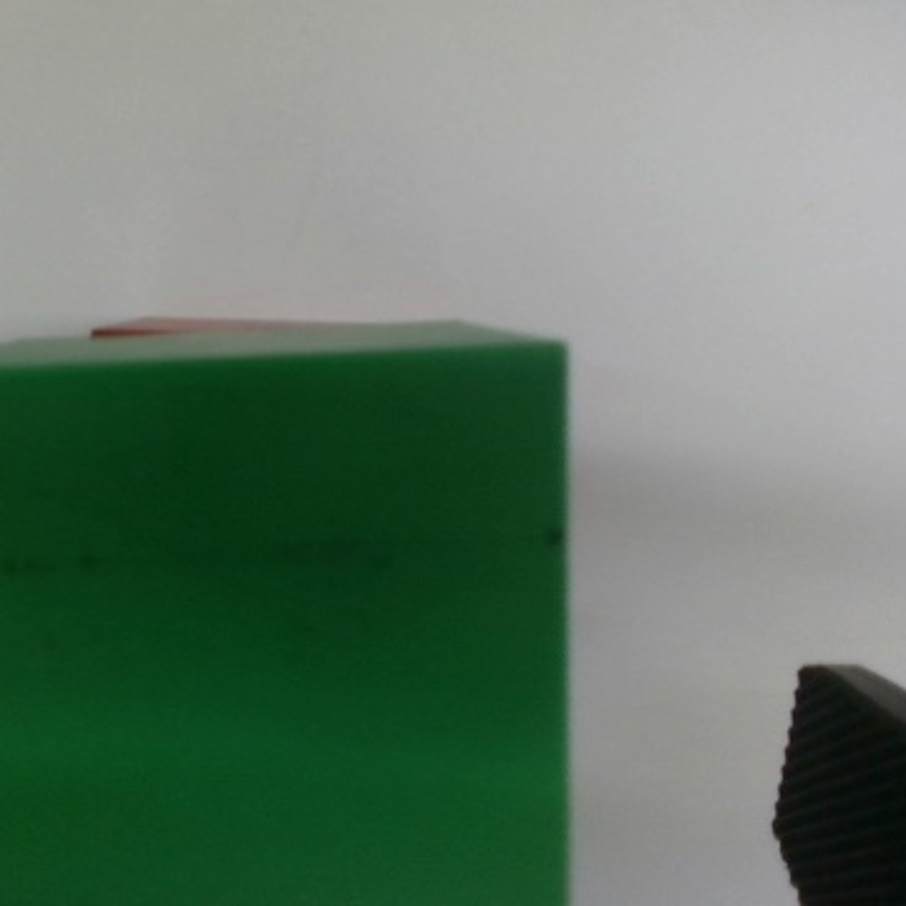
Figure out whether the small solid bright-green cube seen at 222,527 lies left or right of the hand. left
